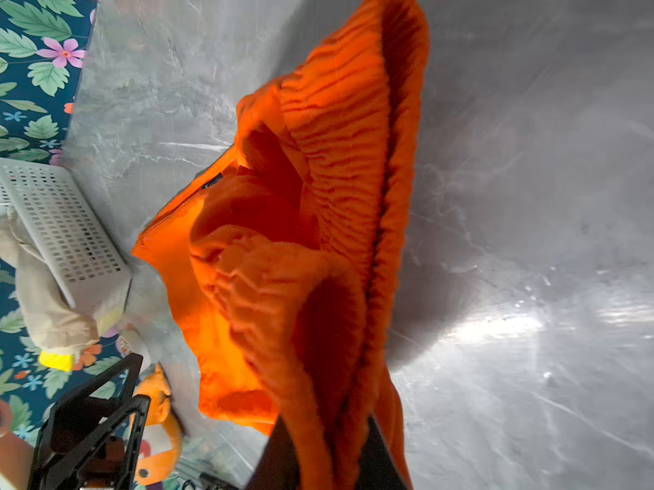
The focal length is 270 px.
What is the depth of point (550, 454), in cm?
18.8
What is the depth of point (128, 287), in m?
0.544
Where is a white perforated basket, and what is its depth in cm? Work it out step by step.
Pixel: (36, 188)
Edge pixels: (36, 247), (89, 206)
Span in pixels = √((89 - 36)² + (247 - 206)²) = 67 px
Real span ≈ 12.1 cm
Depth = focal length · real span / span in pixels = 270 · 12.1 / 67 = 48.8 cm
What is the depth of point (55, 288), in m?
0.428
